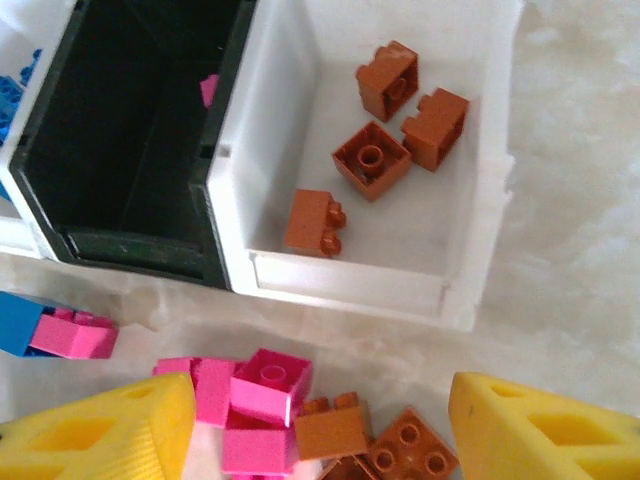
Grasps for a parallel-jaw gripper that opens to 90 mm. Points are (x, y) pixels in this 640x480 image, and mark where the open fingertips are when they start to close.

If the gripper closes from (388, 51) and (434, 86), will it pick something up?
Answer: No

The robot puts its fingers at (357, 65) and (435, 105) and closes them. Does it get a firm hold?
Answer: No

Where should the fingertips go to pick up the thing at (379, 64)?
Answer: [[347, 107], [433, 76]]

